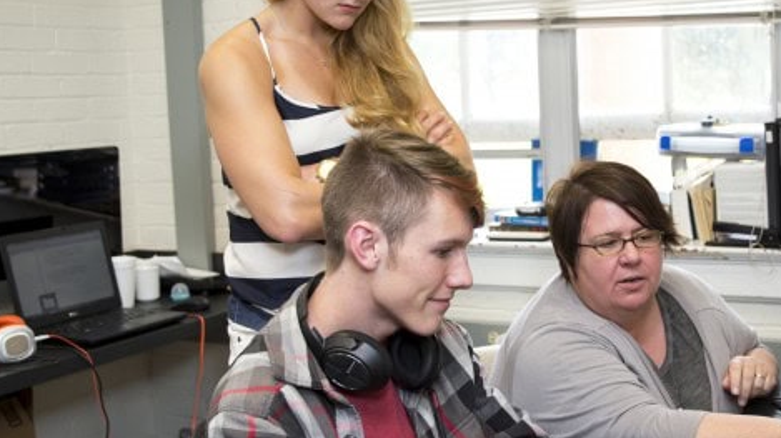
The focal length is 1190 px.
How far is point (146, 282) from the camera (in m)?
3.586
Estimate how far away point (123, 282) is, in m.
3.539
